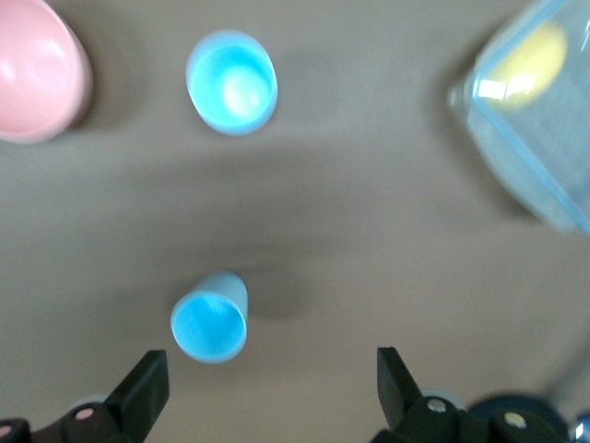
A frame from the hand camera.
Work out how far the spot at (121, 418) is from the camera's viewpoint. Measure in centimetres. -> Approx. 11.1 centimeters
How much distance separates the camera from the spot at (111, 293), in centimetres? -> Approx. 44.7 centimeters
Estimate depth: the spot at (524, 221). Measure in centimetres. -> Approx. 41.1 centimeters
